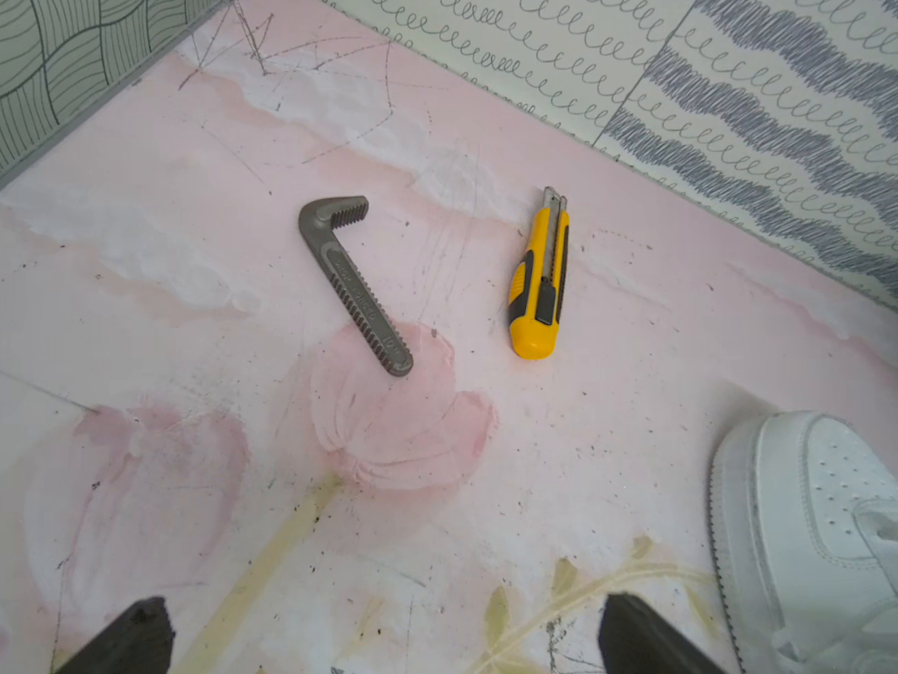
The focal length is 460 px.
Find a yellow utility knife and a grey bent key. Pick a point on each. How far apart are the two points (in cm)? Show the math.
Yellow utility knife: at (541, 270), depth ~ 32.0 cm
Grey bent key: at (328, 213), depth ~ 29.4 cm
Offset across the image ~ 14.8 cm
Depth offset = 32.0 - 29.4 = 2.6 cm
Total distance = sqrt(offset across the image**2 + depth offset**2) = sqrt(14.8**2 + 2.6**2) = 15.0 cm
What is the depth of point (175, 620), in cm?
18.8
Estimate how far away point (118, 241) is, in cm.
25.9
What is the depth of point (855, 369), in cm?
40.5
